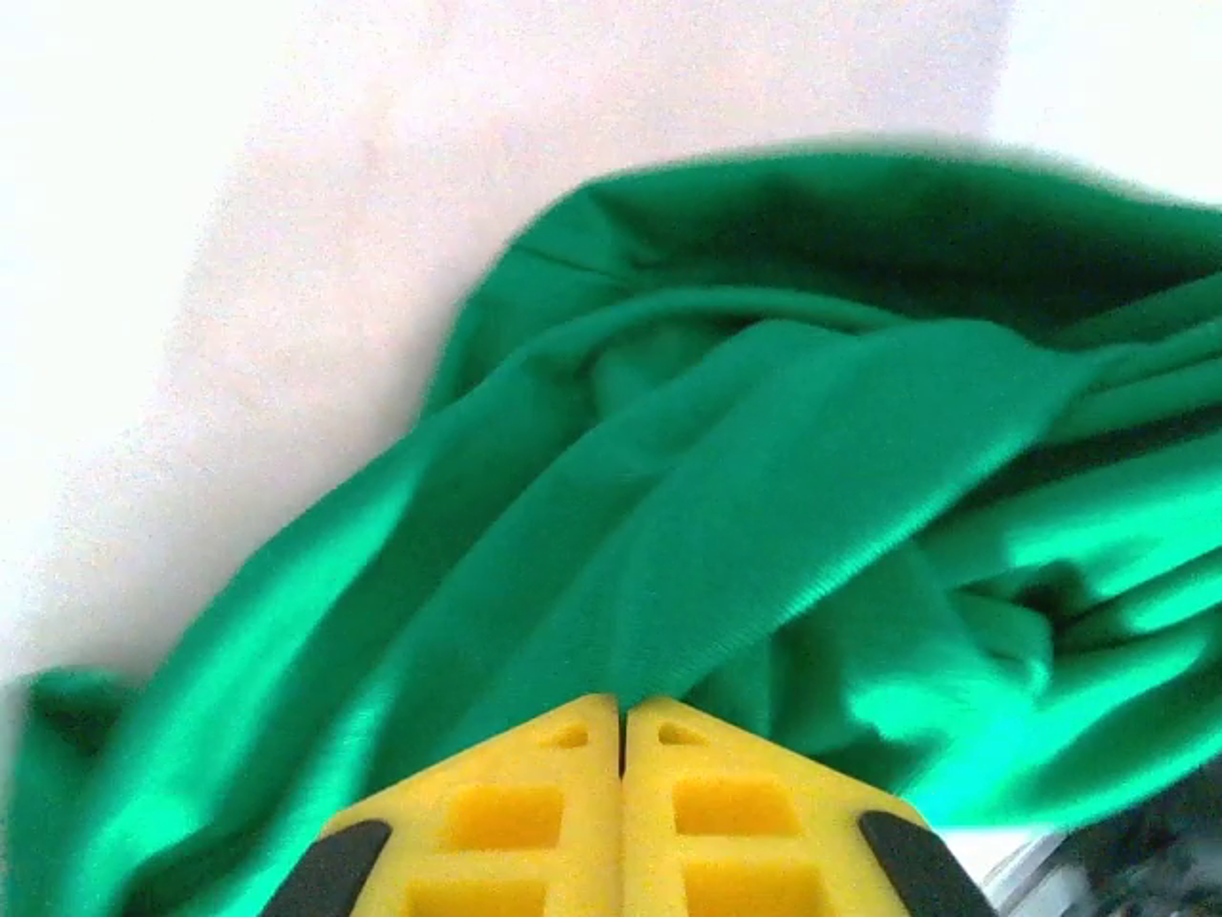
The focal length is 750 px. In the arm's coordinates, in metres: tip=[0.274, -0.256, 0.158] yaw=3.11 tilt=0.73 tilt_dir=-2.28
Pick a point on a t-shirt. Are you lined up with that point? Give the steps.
T-shirt: at (764, 497)
Spot straight below the gripper: (454, 656)
Error right in the picture ≈ 0.026 m
Error up in the picture ≈ 0.031 m
Picture right, in the arm's axes = (cos(yaw), sin(yaw)) = (cos(3.11), sin(3.11)) = (-1.000, 0.032)
Picture up, in the arm's axes = (-sin(yaw), cos(yaw)) = (-0.032, -1.000)
Move = error right × picture right + error up × picture up = 0.026 × (-1.000, 0.032) + 0.031 × (-0.032, -1.000) = (-0.027, -0.030) m
New position = tip + move = (0.274, -0.256) + (-0.027, -0.030) = (0.247, -0.286) m
Distance to move = √((-0.027)² + (-0.030)²) = 0.040 m
Lined up (within 0.02 m)? 0.040 ≥ 0.02, so no
